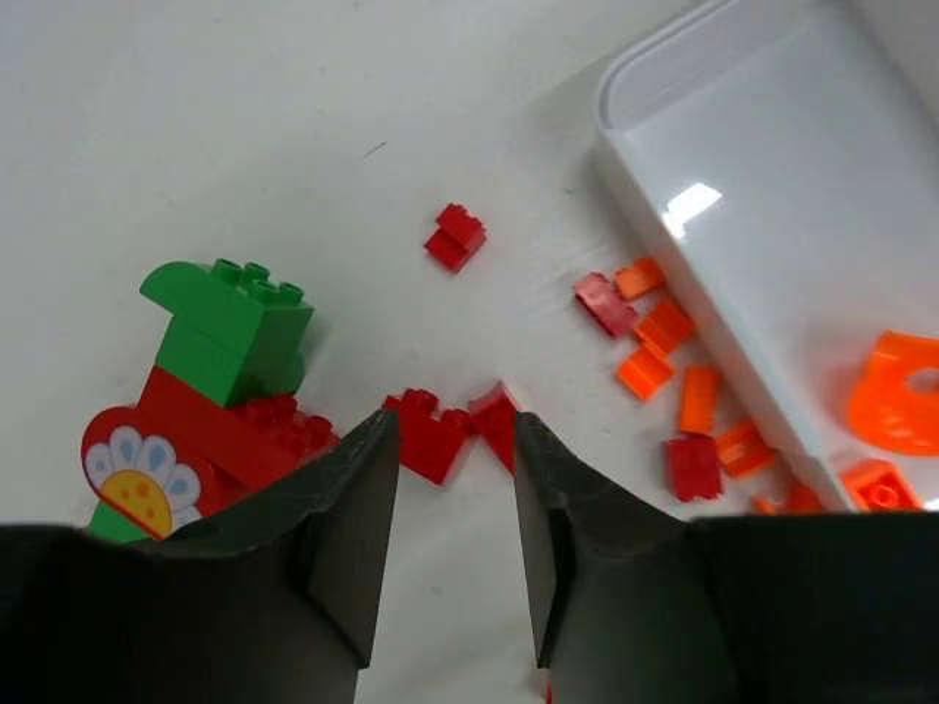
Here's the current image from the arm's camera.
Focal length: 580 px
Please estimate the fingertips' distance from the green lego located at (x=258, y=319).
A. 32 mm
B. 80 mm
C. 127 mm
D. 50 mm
B. 80 mm
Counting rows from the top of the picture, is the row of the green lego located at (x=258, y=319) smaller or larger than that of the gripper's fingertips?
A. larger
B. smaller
B. smaller
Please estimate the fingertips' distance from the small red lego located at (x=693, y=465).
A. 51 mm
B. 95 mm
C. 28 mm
B. 95 mm
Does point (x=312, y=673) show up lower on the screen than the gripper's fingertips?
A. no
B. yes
B. yes
